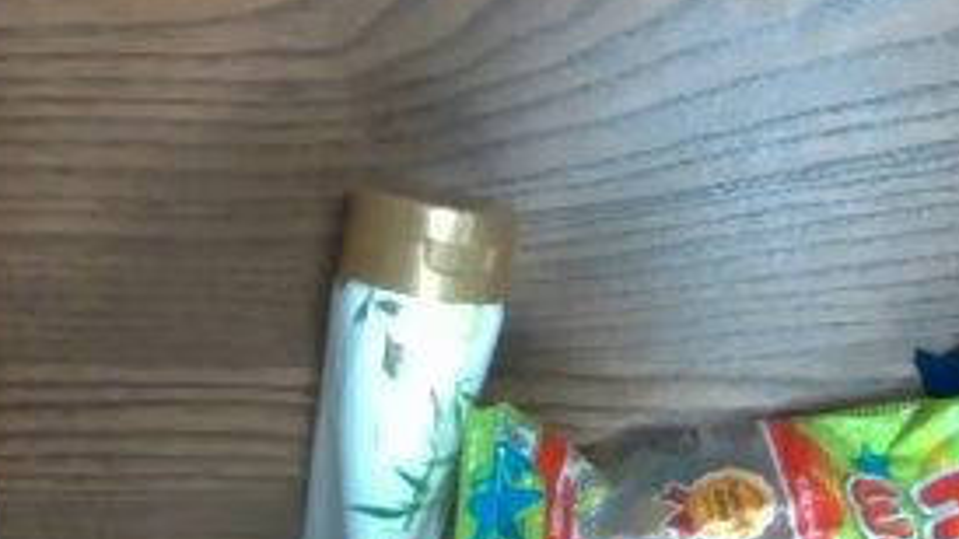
Longest side of the gold cap @ (x=421, y=243) — how long, in centimeters?
=> 4.7 centimeters
What would you say the width of the gold cap @ (x=421, y=243) is, in centimeters?
=> 2.6 centimeters
Compute the depth of the gold cap @ (x=421, y=243) in camera coordinates. Measure in centimeters.
=> 30.2 centimeters
